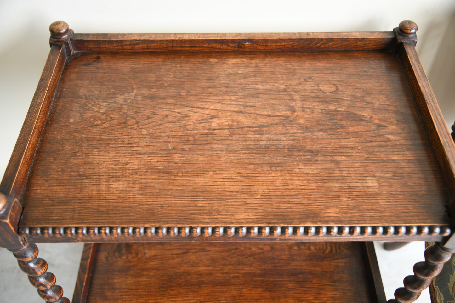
Compute the real length of the lower shelf near (229, 271).
A: 93.3 centimeters
B: 60.5 centimeters
-> B
how big is the wooden tabletop near (233, 143) lengthwise
A: 61.5 centimeters
B: 28.2 centimeters
-> A
What's nearer the camera in this picture, the wooden tabletop near (233, 143) or the lower shelf near (229, 271)?
A: the wooden tabletop
B: the lower shelf
-> A
